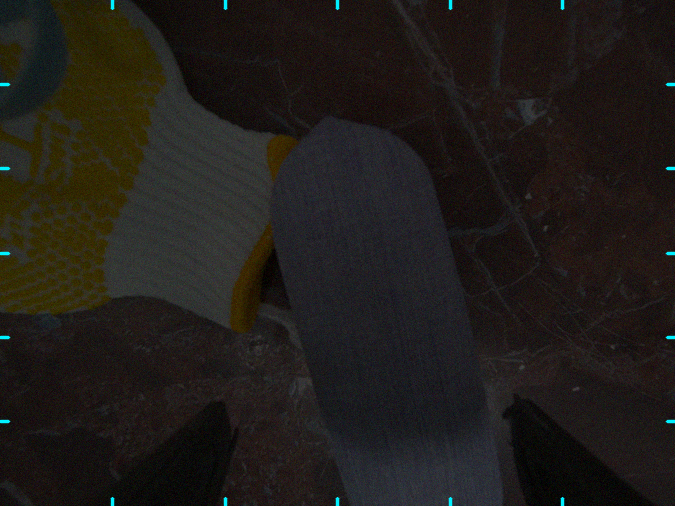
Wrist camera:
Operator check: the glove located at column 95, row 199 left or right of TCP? left
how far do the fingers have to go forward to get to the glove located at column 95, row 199 around 4.0 centimeters
